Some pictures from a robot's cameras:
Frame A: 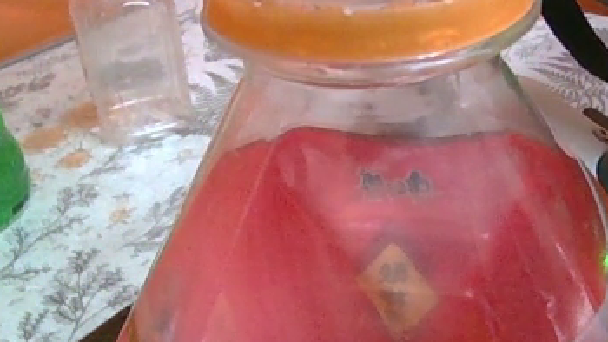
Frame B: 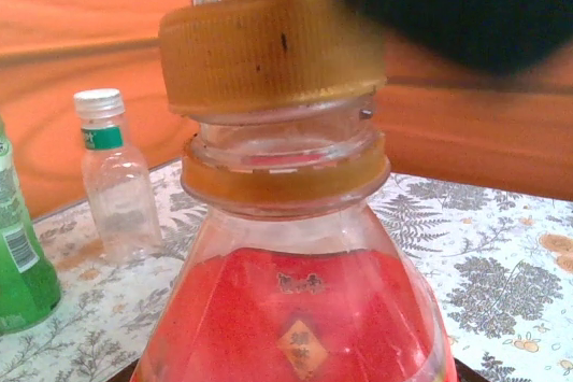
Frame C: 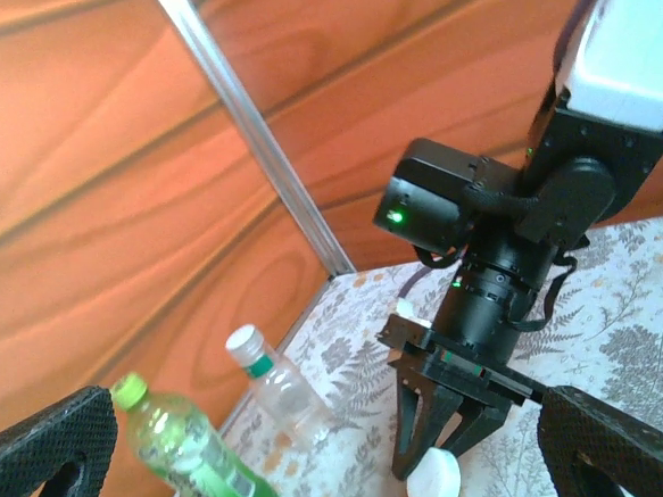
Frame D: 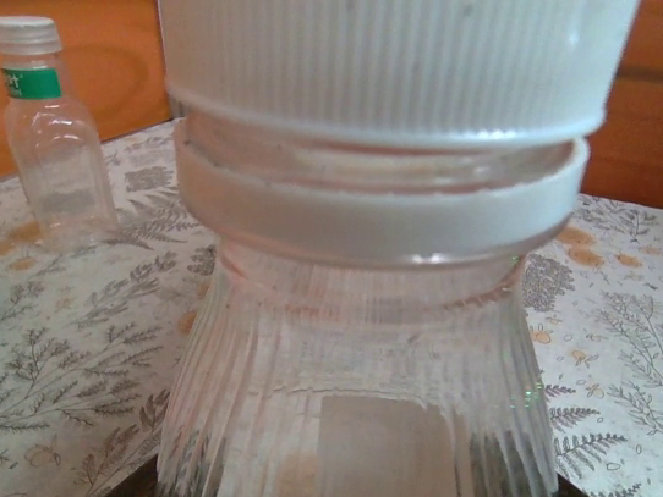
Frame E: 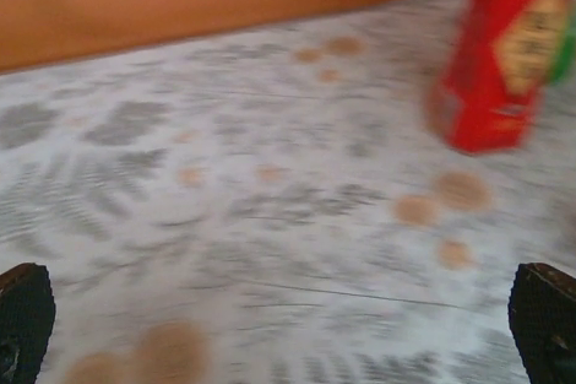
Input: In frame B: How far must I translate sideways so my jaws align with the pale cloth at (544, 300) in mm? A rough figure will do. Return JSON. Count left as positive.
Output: {"left_mm": -213}
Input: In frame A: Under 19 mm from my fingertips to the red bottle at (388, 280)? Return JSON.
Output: {"answer": false}
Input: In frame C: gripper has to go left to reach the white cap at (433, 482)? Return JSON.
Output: {"answer": false}
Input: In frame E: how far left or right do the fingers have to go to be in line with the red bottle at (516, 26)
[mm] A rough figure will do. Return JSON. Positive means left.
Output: {"left_mm": -143}
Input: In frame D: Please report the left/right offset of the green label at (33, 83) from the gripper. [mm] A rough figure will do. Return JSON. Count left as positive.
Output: {"left_mm": 208}
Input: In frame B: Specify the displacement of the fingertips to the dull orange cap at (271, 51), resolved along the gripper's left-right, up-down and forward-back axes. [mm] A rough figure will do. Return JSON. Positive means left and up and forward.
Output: {"left_mm": 4, "up_mm": 69, "forward_mm": -8}
